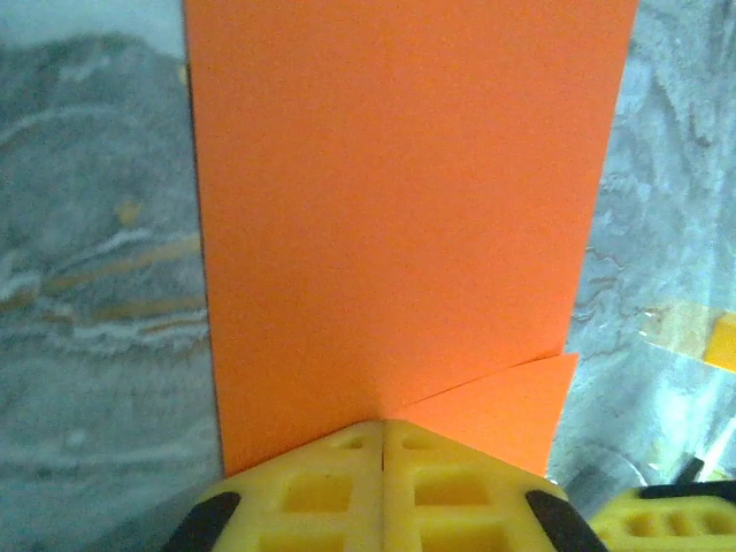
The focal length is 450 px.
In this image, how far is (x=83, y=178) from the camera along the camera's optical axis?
48 millimetres

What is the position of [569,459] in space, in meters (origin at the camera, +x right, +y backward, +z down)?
(0.079, -0.181, 0.074)

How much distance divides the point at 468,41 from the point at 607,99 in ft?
0.202

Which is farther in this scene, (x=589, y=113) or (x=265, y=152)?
(x=589, y=113)

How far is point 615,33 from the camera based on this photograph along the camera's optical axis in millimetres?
112

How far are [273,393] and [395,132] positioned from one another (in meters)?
0.047

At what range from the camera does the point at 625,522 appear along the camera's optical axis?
162 millimetres

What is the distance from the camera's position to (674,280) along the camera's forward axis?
21.0 cm

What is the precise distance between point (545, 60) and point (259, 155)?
7.0 cm

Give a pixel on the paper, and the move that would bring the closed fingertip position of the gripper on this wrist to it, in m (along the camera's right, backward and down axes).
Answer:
[403, 207], offset (0.004, 0.013, -0.047)

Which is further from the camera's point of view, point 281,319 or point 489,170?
point 489,170

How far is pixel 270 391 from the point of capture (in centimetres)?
7.2

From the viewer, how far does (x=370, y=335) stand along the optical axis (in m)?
0.084

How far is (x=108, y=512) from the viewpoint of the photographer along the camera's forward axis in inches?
2.38

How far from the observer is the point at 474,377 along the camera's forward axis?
0.369 ft

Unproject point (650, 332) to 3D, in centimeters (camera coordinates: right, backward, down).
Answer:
(12.9, -20.8, 2.6)

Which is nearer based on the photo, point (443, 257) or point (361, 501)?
point (361, 501)
